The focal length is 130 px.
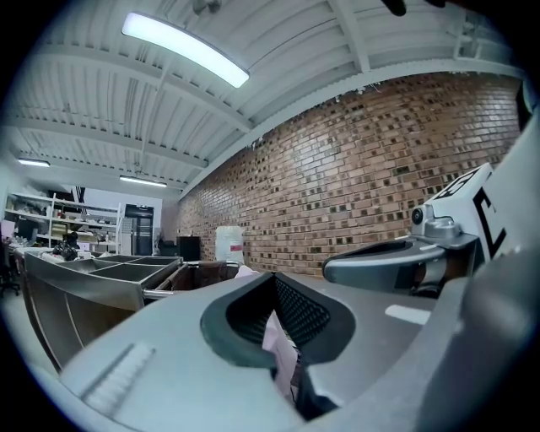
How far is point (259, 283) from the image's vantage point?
0.278ft

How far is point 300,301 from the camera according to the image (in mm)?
71

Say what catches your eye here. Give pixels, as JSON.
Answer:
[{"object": "cart", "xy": [206, 272]}]

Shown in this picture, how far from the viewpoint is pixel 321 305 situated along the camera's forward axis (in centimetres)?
6.0
